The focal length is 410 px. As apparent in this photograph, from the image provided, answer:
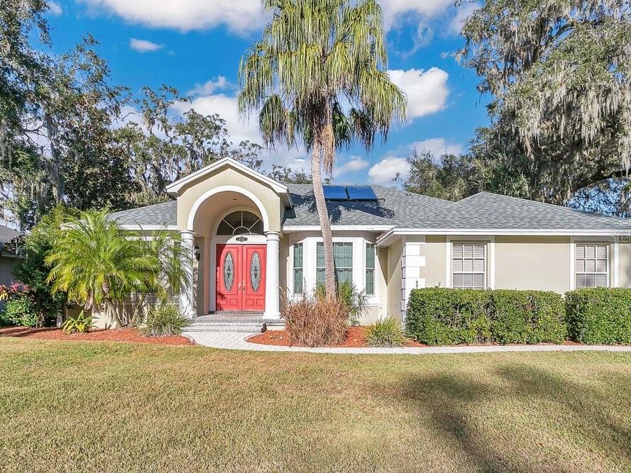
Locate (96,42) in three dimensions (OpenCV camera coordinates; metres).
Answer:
(-9.46, -8.42, 17.72)

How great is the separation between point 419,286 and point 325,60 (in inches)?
236

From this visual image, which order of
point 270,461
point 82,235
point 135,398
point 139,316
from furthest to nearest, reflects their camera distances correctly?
point 139,316
point 82,235
point 135,398
point 270,461

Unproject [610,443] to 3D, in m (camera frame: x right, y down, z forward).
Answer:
(2.90, 2.03, 3.95)

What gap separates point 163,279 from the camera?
37.4 ft

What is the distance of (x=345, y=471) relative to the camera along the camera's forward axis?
3.44 meters

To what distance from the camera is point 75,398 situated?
5.25 metres

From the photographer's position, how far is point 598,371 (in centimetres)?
663

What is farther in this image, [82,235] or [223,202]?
[223,202]

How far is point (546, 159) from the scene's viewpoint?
54.5 ft

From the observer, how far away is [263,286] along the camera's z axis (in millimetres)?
13250

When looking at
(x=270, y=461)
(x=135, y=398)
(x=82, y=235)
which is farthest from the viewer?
(x=82, y=235)

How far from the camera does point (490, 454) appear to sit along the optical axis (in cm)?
373

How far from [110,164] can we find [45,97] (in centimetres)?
626

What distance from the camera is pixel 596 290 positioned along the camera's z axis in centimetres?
901

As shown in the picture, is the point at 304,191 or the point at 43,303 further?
the point at 304,191

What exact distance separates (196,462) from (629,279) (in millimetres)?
11316

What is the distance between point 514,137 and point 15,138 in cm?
1806

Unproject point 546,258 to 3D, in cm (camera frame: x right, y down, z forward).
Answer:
(597, 57, 1040)

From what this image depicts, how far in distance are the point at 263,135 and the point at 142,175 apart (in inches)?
502

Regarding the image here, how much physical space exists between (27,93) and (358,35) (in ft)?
34.8

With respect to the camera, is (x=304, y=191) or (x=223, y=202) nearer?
(x=223, y=202)

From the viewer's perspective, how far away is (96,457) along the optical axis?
3.68 metres
